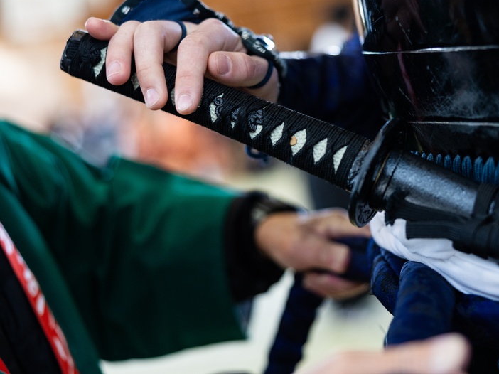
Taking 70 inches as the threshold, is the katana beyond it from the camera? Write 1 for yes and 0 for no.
0
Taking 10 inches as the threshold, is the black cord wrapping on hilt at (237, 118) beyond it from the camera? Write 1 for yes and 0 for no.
1
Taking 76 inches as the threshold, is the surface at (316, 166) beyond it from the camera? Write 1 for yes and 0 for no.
0
